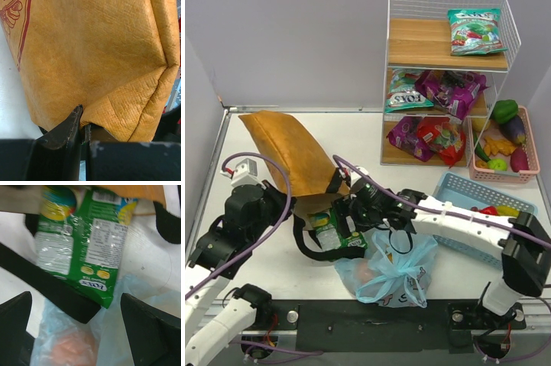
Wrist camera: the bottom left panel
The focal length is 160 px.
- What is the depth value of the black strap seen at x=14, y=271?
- 258 mm
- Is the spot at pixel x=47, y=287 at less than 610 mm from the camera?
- yes
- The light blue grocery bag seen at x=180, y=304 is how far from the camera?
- 240 mm
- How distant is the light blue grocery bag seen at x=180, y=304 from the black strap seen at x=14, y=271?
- 256 mm
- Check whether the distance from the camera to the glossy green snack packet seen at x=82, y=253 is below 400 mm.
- yes
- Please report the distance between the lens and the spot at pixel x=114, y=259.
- 231 mm
